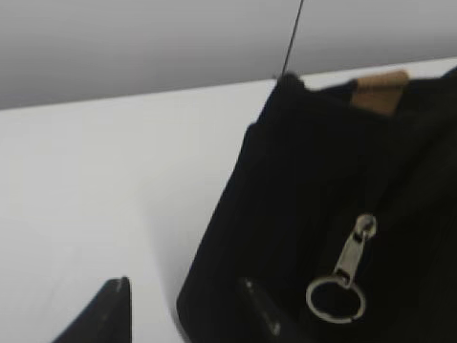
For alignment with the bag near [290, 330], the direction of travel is right.
